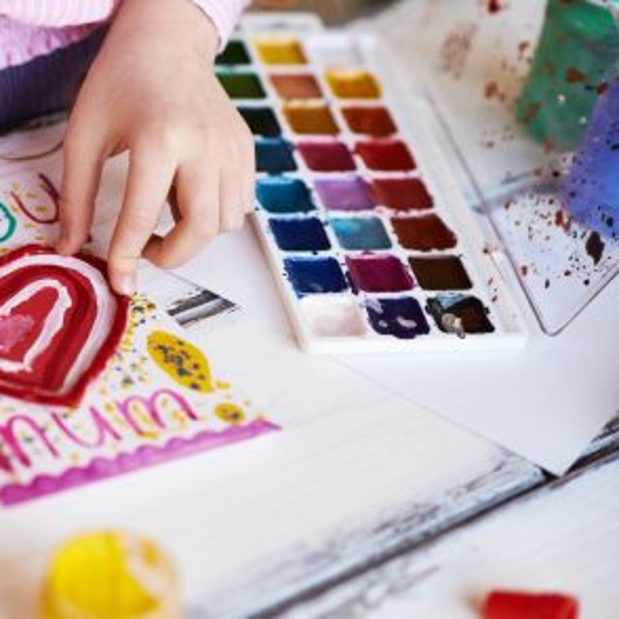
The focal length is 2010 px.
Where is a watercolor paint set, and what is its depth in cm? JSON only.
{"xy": [361, 203], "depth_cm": 88.3}
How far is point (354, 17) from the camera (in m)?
1.047
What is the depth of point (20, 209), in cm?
84.4
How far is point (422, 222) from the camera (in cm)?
87.9
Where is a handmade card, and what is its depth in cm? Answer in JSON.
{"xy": [22, 350], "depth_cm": 76.2}
